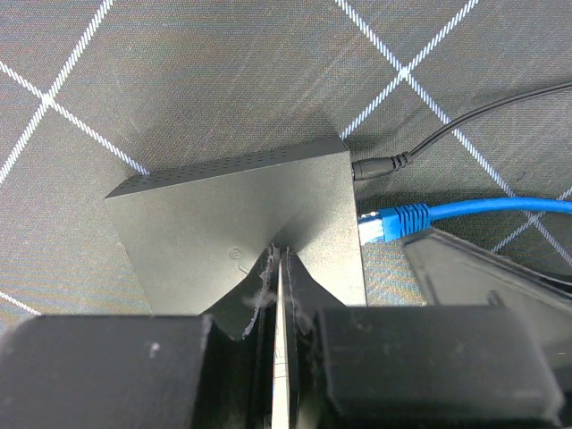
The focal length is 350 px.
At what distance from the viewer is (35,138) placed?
152 mm

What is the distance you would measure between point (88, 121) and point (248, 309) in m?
0.12

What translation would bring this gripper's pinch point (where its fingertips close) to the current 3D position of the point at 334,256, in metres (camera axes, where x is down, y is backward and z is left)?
(0.000, -0.006, -0.024)

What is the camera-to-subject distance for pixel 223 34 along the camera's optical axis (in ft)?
0.45

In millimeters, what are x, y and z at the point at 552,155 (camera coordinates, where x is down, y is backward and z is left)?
(-29, -164, -126)

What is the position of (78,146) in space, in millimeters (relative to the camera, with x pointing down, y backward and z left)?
(-31, -155, 93)

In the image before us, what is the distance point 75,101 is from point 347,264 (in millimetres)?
136

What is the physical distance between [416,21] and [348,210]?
80mm

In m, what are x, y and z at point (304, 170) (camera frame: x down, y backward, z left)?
(-0.018, -0.137, -0.007)

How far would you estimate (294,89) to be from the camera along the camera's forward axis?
14.8 cm

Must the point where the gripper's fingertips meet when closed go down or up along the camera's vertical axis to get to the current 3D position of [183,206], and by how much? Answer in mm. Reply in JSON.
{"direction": "up", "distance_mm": 22}

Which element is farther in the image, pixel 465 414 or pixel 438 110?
pixel 438 110

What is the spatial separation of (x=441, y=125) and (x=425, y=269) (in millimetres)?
65

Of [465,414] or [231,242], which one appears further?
[231,242]

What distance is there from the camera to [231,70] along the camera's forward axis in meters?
0.14

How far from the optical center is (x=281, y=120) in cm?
15.3

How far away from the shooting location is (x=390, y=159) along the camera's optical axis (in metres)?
0.16

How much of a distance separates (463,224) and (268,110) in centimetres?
11.3

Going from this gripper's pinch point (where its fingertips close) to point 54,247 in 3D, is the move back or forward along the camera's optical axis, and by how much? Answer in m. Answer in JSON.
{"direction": "forward", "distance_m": 0.026}

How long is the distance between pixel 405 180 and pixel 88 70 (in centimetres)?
14.6

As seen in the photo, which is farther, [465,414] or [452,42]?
[452,42]

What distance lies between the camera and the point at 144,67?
5.59 inches

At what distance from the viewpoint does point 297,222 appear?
146 mm

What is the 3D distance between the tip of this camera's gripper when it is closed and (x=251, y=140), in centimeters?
5.4

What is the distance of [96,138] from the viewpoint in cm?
15.3
